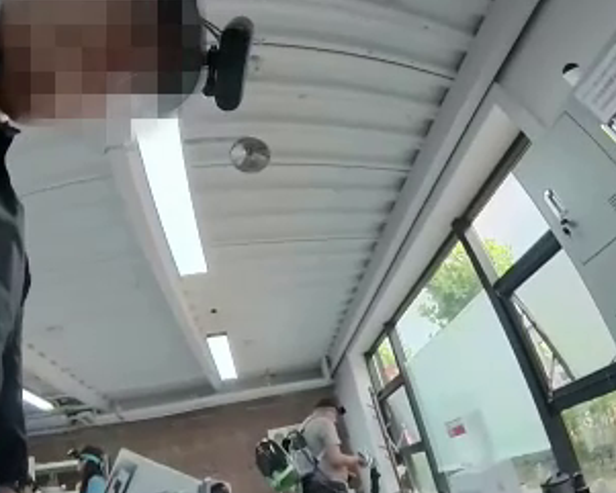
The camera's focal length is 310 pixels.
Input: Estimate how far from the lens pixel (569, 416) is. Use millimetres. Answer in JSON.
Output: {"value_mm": 1334}
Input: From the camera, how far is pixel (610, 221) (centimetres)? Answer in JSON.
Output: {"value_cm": 69.9}
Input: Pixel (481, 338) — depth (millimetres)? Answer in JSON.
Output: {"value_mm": 2229}
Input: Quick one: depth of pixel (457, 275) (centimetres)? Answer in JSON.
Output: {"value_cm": 265.3}
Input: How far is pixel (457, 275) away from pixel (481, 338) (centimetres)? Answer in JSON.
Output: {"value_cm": 66.0}
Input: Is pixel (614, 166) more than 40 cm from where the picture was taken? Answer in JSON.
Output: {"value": true}
